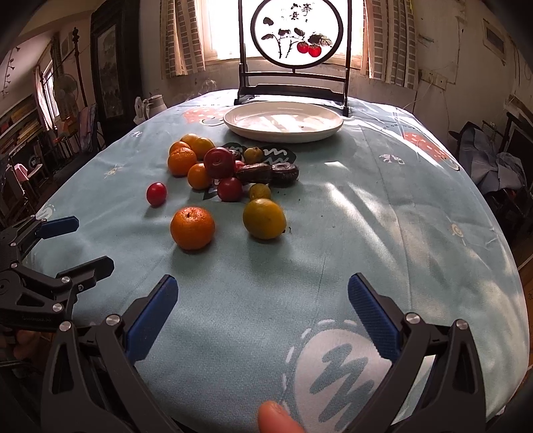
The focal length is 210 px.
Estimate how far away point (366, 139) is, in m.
0.364
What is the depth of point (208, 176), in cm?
25.1
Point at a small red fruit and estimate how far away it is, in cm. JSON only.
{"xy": [156, 194], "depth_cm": 23.5}
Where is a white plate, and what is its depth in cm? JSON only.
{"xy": [283, 134], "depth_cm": 30.9}
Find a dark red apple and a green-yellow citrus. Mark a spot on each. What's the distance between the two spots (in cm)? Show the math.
Dark red apple: at (218, 162), depth ~ 22.8 cm
Green-yellow citrus: at (264, 218), depth ~ 18.3 cm
Difference in the image plane ~ 8.3 cm
Depth difference = 22.8 - 18.3 = 4.5 cm
Total distance = sqrt(difference in the image plane**2 + depth difference**2) = sqrt(8.3**2 + 4.5**2) = 9.4 cm
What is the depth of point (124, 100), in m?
1.158
